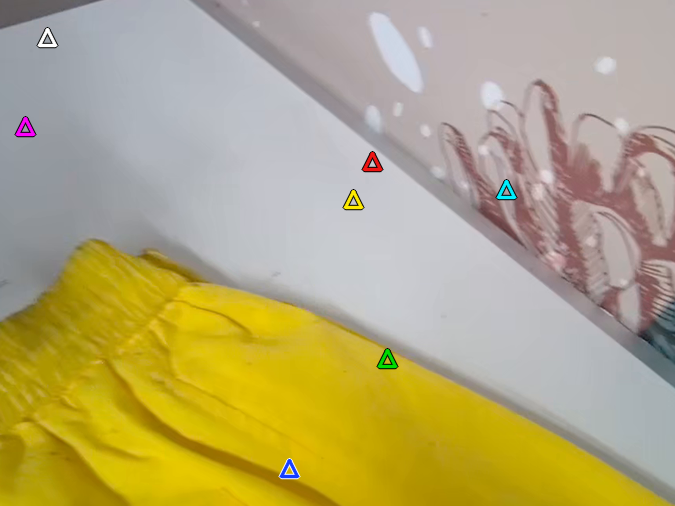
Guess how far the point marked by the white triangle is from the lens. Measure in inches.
17.9 inches
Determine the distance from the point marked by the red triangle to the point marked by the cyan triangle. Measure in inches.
4.3 inches
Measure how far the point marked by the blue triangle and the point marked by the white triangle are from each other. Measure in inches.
15.0 inches
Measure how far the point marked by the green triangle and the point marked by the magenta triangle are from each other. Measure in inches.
11.4 inches
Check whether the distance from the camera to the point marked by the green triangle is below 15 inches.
Yes
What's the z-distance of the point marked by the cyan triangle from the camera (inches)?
16.7 inches
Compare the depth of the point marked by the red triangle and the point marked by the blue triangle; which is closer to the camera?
The point marked by the blue triangle
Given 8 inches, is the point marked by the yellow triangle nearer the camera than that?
No
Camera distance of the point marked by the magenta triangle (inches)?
15.5 inches
